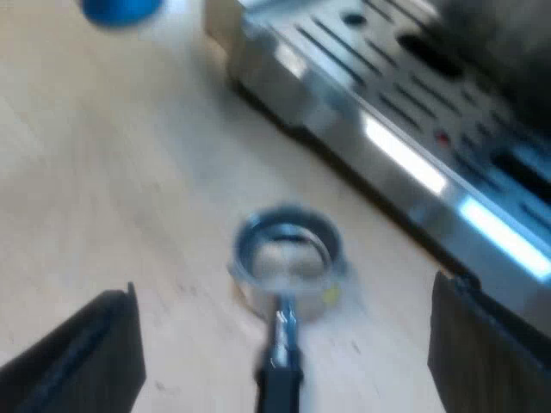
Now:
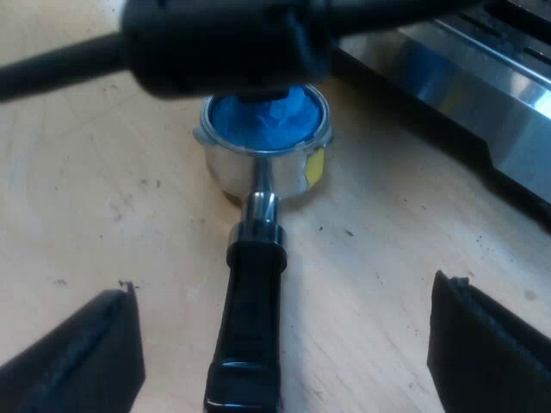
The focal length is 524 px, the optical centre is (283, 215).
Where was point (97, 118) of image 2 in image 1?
[139, 218]
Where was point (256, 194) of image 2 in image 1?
[280, 319]
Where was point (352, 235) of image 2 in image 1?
[359, 350]
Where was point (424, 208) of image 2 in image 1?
[421, 325]
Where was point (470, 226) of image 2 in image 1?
hidden
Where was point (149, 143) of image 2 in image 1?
[184, 246]
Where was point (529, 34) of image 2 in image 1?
[522, 182]
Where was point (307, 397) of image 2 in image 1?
out of view
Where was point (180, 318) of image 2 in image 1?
out of view
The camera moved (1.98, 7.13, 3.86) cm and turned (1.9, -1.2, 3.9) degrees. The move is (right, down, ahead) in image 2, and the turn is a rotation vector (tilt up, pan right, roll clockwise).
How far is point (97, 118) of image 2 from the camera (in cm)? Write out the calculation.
Same point in image 1: (139, 218)
Lens distortion: small
Corrected for the turn = (139, 218) rotated by (-1.9, 1.2, -3.9) degrees = (152, 245)
Disparity in y = 245 - 118 = 127 px
Pixels from centre = 245 - 215 = 30 px
Depth = (focal length × move down - pixels from centre × move ahead) / disparity = (524 × 7.13 - 30 × 3.86) / 127 = (3736.12 - 115.8) / 127 = 3620.32 / 127 = 28.5 cm
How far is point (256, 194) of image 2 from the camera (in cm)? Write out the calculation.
Same point in image 1: (280, 319)
Lens distortion: small
Corrected for the turn = (280, 319) rotated by (-1.9, 1.2, -3.9) degrees = (299, 337)
Disparity in y = 337 - 194 = 143 px
Pixels from centre = 337 - 215 = 122 px
Depth = (focal length × move down - pixels from centre × move ahead) / disparity = (524 × 7.13 - 122 × 3.86) / 143 = (3736.12 - 470.92) / 143 = 3265.2 / 143 = 22.8 cm
